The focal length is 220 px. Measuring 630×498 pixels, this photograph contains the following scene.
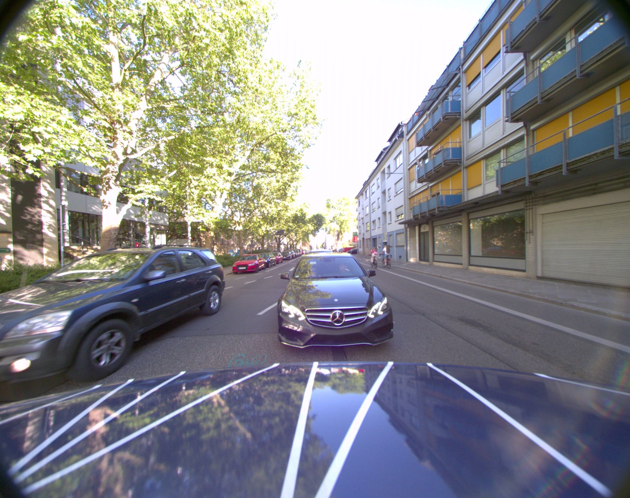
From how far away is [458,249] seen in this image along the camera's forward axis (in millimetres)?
16754

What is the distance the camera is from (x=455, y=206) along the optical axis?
1300 centimetres

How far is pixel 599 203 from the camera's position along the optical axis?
687cm

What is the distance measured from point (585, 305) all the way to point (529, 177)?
4264mm

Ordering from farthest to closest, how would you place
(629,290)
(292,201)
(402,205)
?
(292,201), (402,205), (629,290)

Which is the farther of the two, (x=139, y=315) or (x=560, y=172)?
(x=560, y=172)

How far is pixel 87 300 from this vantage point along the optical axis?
2989 mm

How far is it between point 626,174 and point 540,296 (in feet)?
13.0

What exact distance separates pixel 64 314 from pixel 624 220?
1250cm

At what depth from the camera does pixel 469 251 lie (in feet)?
42.1

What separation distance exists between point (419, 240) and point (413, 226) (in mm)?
1805

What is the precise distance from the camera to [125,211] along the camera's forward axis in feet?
35.7

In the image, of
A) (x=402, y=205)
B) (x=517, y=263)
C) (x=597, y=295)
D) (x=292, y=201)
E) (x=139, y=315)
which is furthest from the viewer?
(x=292, y=201)

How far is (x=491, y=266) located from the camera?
11198 millimetres

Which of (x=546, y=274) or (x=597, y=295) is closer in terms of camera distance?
(x=597, y=295)

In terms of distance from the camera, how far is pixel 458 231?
16756 millimetres

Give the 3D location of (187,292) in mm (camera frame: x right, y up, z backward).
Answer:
(-2609, -819, -4467)

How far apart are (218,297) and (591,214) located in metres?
11.7

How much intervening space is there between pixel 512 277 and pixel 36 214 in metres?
26.0

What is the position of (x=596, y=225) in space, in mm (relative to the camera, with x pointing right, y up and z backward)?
(8813, 811, -6959)

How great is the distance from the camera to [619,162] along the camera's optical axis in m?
5.29

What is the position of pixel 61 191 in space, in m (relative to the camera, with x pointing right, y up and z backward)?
(-17.72, 4.19, -15.39)

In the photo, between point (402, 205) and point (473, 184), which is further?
point (402, 205)
